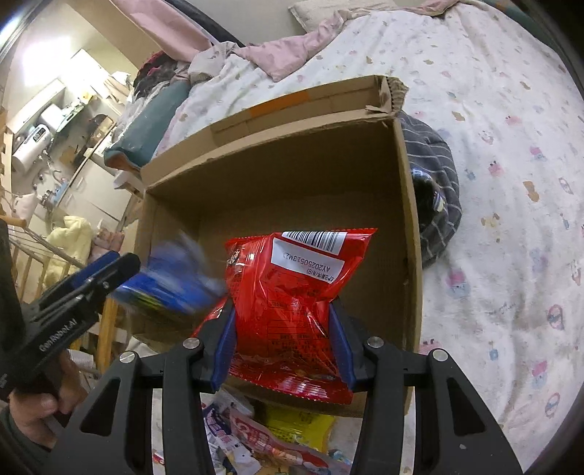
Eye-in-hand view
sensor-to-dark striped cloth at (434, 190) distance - 15.2 cm
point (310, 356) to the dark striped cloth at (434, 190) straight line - 15.9 cm
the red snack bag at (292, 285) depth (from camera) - 11.0 cm
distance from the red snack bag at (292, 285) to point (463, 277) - 17.0 cm
